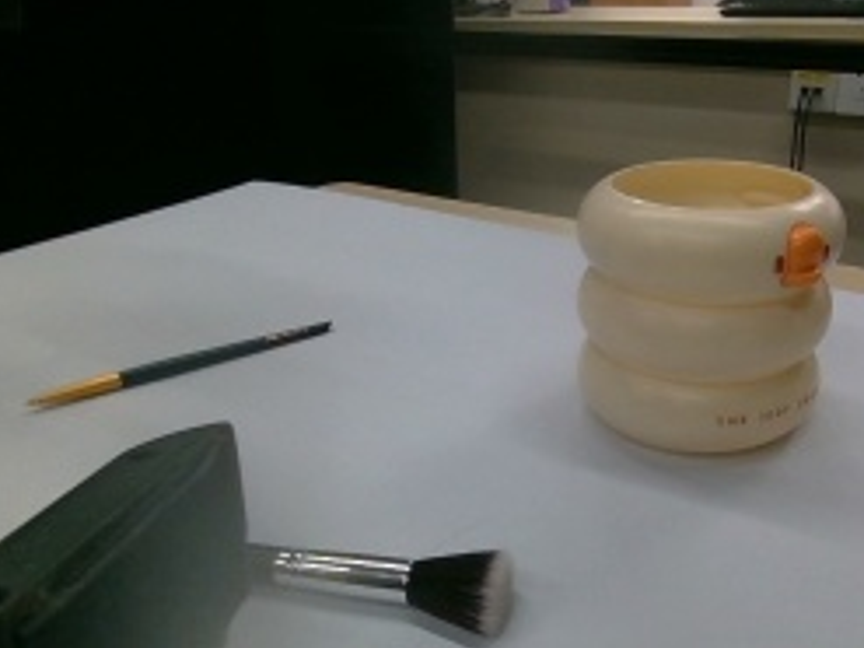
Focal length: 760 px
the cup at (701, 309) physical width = 97 mm
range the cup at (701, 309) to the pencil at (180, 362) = 261 mm
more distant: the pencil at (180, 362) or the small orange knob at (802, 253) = The pencil
